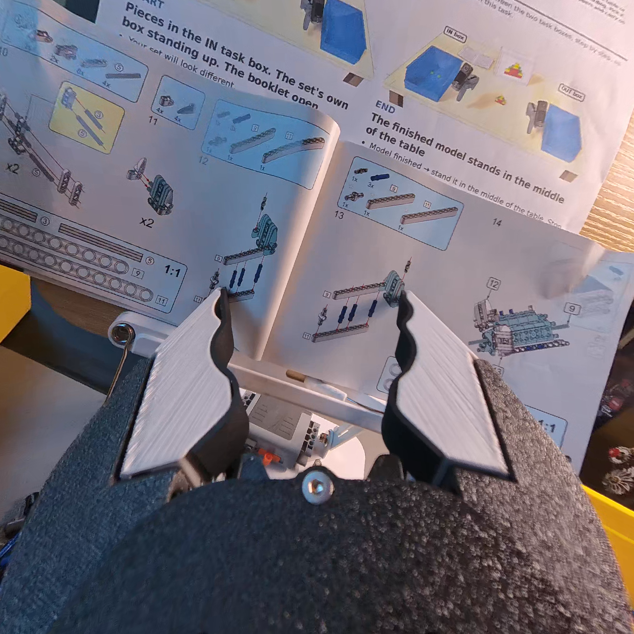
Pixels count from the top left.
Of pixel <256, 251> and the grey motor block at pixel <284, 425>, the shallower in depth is pixel <256, 251>.
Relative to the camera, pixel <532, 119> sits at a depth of 6 inches.
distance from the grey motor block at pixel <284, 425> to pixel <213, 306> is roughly 7 inches
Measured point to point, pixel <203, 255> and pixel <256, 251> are 1 inch apart.
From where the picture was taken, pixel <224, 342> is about 4 inches away.
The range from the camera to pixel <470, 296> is 6 inches.
